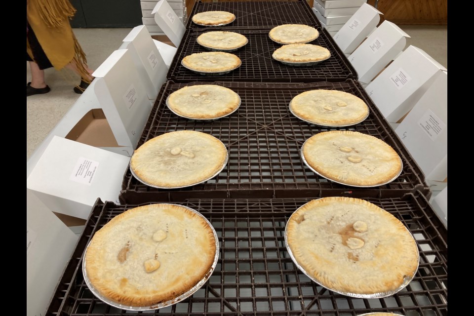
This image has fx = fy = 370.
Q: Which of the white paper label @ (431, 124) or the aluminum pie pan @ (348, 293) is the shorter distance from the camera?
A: the aluminum pie pan
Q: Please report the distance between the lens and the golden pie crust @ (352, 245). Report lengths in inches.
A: approx. 26.9 in
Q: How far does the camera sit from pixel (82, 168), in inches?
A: approx. 33.4 in
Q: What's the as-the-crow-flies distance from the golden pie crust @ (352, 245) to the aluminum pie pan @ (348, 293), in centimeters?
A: approx. 9.5 cm
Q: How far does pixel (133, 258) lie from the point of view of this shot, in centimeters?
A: approx. 66.4 cm
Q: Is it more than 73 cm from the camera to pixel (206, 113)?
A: yes
